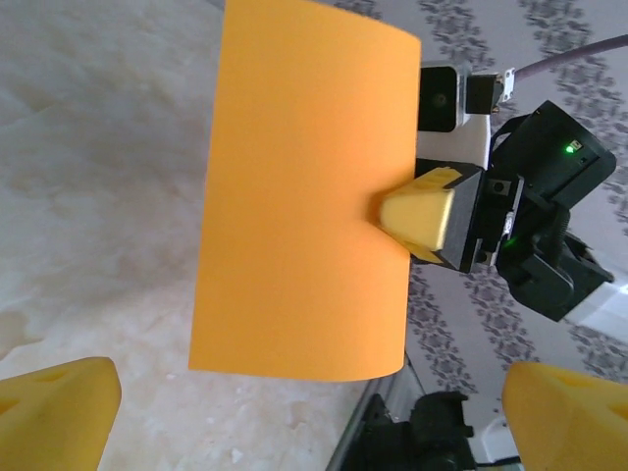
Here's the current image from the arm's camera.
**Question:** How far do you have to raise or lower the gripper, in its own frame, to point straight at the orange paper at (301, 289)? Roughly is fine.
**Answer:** It's 4 centimetres down.

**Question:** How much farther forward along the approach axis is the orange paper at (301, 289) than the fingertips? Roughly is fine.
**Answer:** I'd say 9 centimetres.

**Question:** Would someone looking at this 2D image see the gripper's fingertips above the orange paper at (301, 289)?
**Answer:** No.

